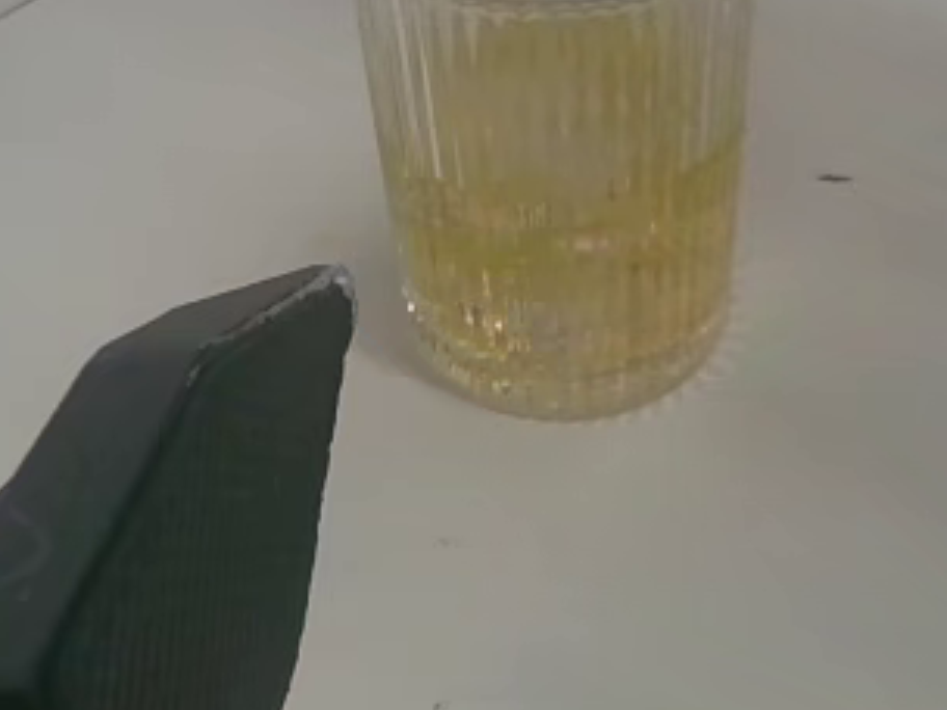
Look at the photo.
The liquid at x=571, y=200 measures 6.2 centimeters across.
